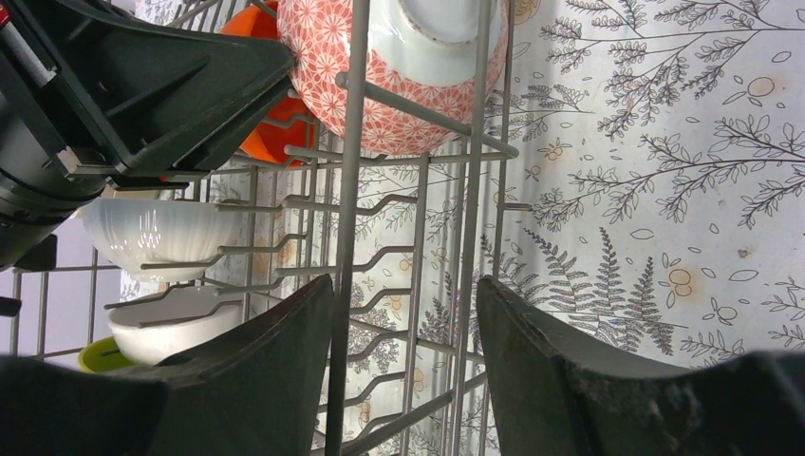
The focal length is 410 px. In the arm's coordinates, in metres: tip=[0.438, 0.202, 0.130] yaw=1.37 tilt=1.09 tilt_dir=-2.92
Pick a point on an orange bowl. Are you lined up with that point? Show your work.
Orange bowl: pixel (252, 24)
Where the gripper would land if lowered straight down: (532, 273)
Offset right in the picture ≈ -0.123 m
Offset up in the picture ≈ 0.148 m
Picture right, in the arm's axes = (cos(yaw), sin(yaw)) = (cos(1.37), sin(1.37)) = (0.199, 0.980)
Picture up, in the arm's axes = (-sin(yaw), cos(yaw)) = (-0.980, 0.199)
Move = offset right * picture right + offset up * picture up = -0.123 * (0.199, 0.980) + 0.148 * (-0.980, 0.199) = (-0.170, -0.091) m
New position = tip + move = (0.438, 0.202) + (-0.170, -0.091) = (0.268, 0.111) m
Distance to move = sqrt((-0.170)^2 + (-0.091)^2) = 0.193 m
Lined up (within 0.02 m)? 0.193 >= 0.02, so no
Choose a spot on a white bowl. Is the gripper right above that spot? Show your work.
White bowl: pixel (143, 232)
Where the gripper would land if lowered straight down: (532, 273)
Offset right in the picture ≈ -0.230 m
Offset up in the picture ≈ 0.029 m
Picture right, in the arm's axes = (cos(yaw), sin(yaw)) = (cos(1.37), sin(1.37)) = (0.199, 0.980)
Picture up, in the arm's axes = (-sin(yaw), cos(yaw)) = (-0.980, 0.199)
Move = offset right * picture right + offset up * picture up = -0.230 * (0.199, 0.980) + 0.029 * (-0.980, 0.199) = (-0.074, -0.220) m
New position = tip + move = (0.438, 0.202) + (-0.074, -0.220) = (0.364, -0.018) m
Distance to move = sqrt((-0.074)^2 + (-0.220)^2) = 0.232 m
Lined up (within 0.02 m)? 0.232 >= 0.02, so no
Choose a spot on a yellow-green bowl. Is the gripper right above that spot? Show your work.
Yellow-green bowl: pixel (102, 358)
Where the gripper would land if lowered straight down: (532, 273)
Offset right in the picture ≈ -0.304 m
Offset up in the picture ≈ -0.070 m
Picture right, in the arm's axes = (cos(yaw), sin(yaw)) = (cos(1.37), sin(1.37)) = (0.199, 0.980)
Picture up, in the arm's axes = (-sin(yaw), cos(yaw)) = (-0.980, 0.199)
Move = offset right * picture right + offset up * picture up = -0.304 * (0.199, 0.980) + (-0.070) * (-0.980, 0.199) = (0.008, -0.312) m
New position = tip + move = (0.438, 0.202) + (0.008, -0.312) = (0.446, -0.110) m
Distance to move = sqrt(0.008^2 + (-0.312)^2) = 0.312 m
Lined up (within 0.02 m)? 0.312 >= 0.02, so no
